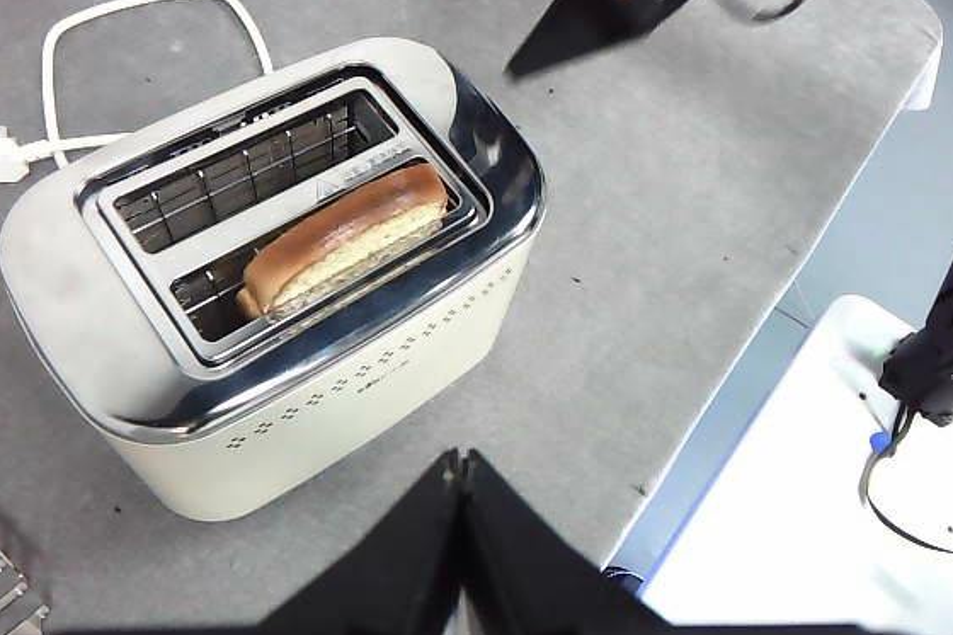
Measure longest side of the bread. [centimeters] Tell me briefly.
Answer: It measures roughly 10.5 cm.
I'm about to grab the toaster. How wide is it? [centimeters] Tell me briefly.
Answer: I'd estimate 24.5 cm.
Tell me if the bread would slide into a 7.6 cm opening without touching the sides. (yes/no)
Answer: yes
